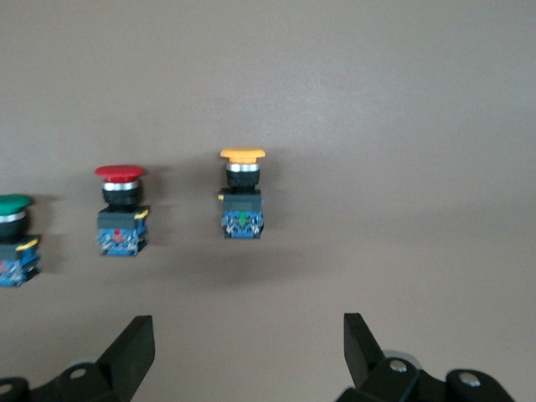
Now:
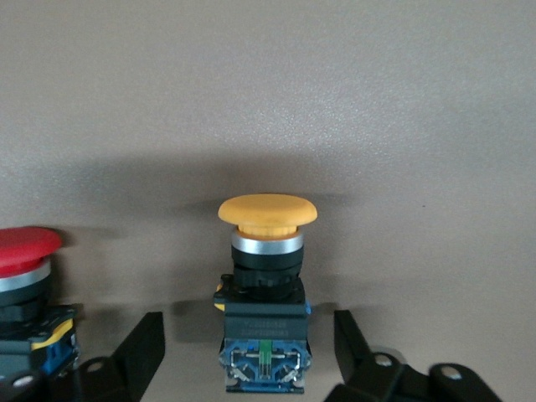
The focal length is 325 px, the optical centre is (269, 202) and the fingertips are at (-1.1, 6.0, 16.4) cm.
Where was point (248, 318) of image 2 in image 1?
[234, 201]
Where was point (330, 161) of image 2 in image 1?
[272, 132]
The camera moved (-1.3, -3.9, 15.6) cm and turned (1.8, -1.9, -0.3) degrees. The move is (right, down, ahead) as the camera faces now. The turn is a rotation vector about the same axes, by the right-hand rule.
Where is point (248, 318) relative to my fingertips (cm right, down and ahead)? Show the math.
In image 1: (234, 201)
Lens distortion: small
With the camera's turn undone = (234, 201) rotated by (-1.8, 1.9, 0.3) degrees = (245, 211)
Disparity in y = 211 - 318 = -107 px
Pixels from centre = 211 - 202 = 9 px
Depth = (focal length * move down - pixels from centre * move ahead) / disparity = (325 * (-3.9) - 9 * 15.6) / (-107) = (-1267.5 - 140.4) / (-107) = -1407.9 / (-107) = 13.2 cm
Right of the camera = (x - centre x) * depth / focal length = (248 - 269) * 13.2 / 325 = -0.9 cm
Down from the camera = (y - centre y) * depth / focal length = (318 - 202) * 13.2 / 325 = 4.7 cm
From the fingertips = (right, down, depth) - fingertips = (-0.9, 4.7, 13.2) - (-1.1, 6.0, 16.4) = (0.2, -1.3, -3.2) cm
Would the fingertips close on that exact spot? maybe
